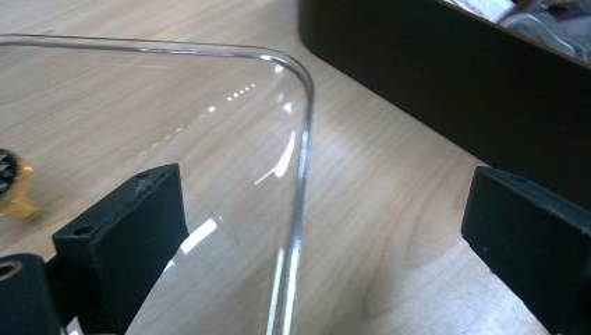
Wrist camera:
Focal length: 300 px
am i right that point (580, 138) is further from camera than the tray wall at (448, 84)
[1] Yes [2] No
[2]
